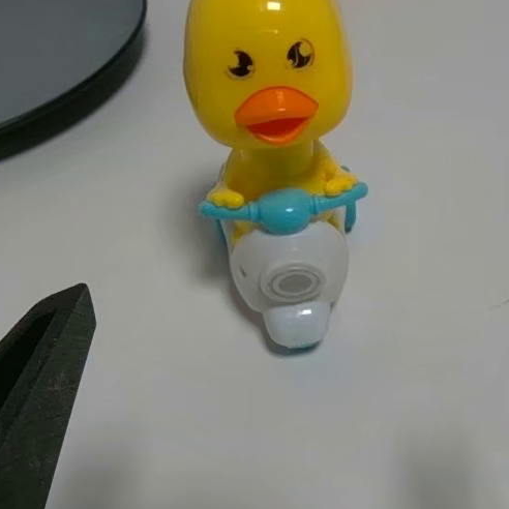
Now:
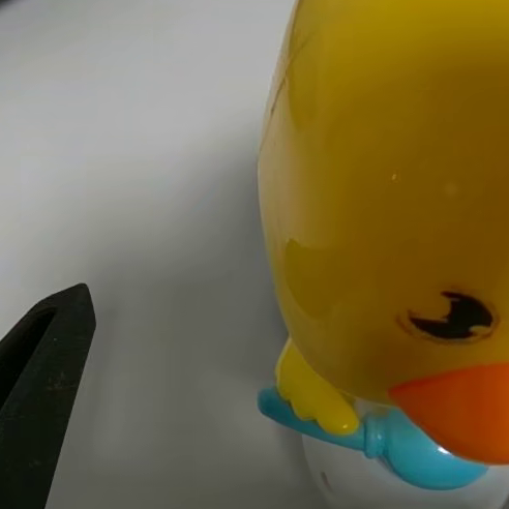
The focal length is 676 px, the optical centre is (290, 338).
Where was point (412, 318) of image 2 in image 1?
[229, 69]
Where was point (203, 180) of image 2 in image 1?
[171, 200]
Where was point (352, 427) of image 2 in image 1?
[241, 203]
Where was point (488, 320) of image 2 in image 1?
[251, 62]
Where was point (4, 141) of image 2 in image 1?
[53, 197]
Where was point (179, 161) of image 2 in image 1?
[156, 193]
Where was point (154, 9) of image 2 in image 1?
[137, 133]
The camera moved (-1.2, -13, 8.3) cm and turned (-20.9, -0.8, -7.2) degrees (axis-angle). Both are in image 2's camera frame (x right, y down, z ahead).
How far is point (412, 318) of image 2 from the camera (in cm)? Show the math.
Match in image 1: (229, 69)
Lens distortion: small
With the camera's turn undone = (229, 69) rotated by (20.9, 0.8, 7.2) degrees = (285, -290)
Parallax in y = -290 - 318 = -608 px
Pixels from centre = -290 - 338 = -628 px
Depth = (focal length * move down - pixels from centre * move ahead) / parallax = (676 * (-13) - (-628) * 8.3) / (-608) = (-8788 - (-5212.4)) / (-608) = -3575.6 / (-608) = 5.9 cm
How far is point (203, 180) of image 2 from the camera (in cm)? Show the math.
Match in image 1: (171, 200)
Lens distortion: small
With the camera's turn undone = (171, 200) rotated by (20.9, 0.8, 7.2) degrees = (200, -107)
Parallax in y = -107 - 180 = -287 px
Pixels from centre = -107 - 338 = -445 px
Depth = (focal length * move down - pixels from centre * move ahead) / parallax = (676 * (-13) - (-445) * 8.3) / (-287) = (-8788 - (-3693.5)) / (-287) = -5094.5 / (-287) = 17.8 cm
